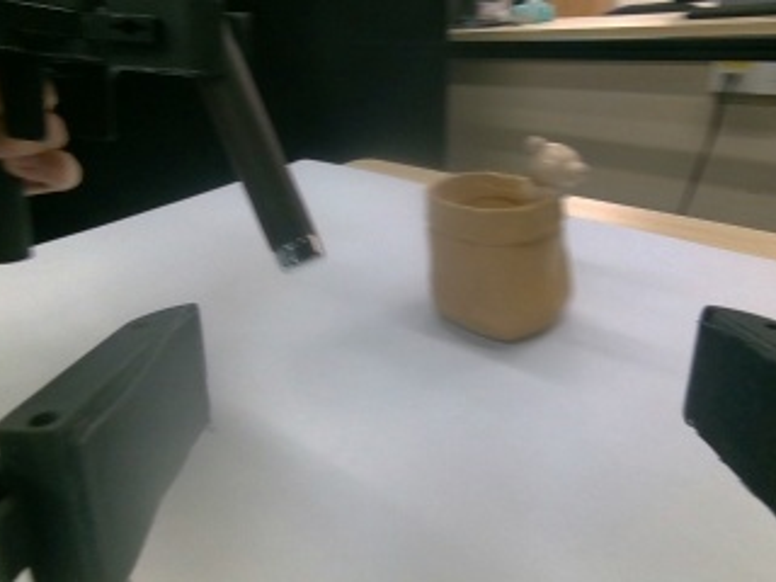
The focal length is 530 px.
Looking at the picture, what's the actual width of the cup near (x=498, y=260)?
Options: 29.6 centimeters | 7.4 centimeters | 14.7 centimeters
7.4 centimeters
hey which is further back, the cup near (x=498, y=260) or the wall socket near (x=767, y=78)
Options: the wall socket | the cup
the wall socket
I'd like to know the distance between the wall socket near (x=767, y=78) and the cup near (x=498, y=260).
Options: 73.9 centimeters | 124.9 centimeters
124.9 centimeters
